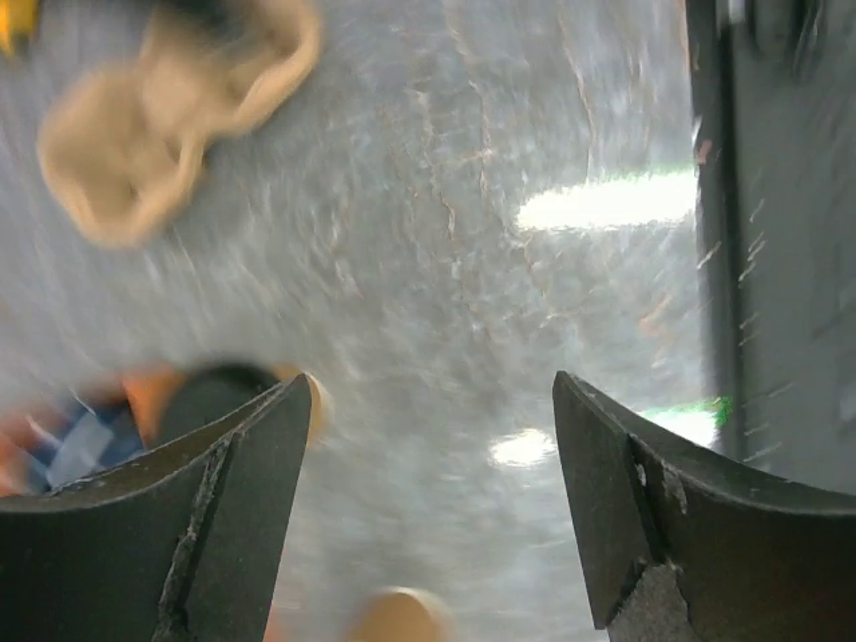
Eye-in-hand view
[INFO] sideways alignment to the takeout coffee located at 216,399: left by 119 mm
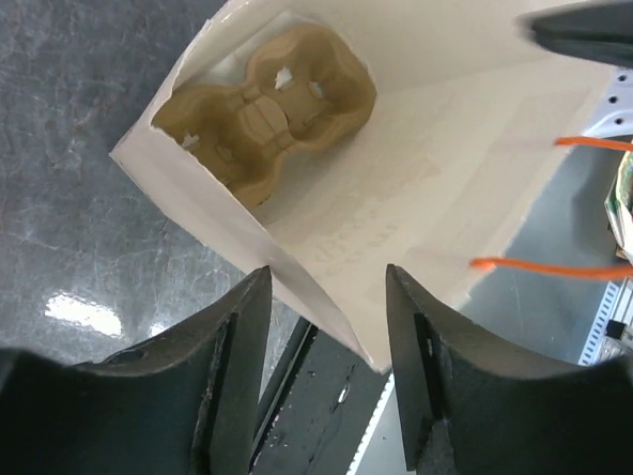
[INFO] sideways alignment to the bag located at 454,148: right by 82 mm
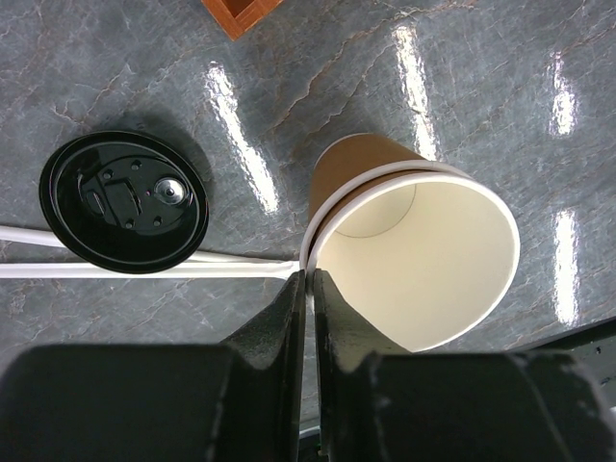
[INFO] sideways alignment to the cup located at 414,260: right by 54 mm
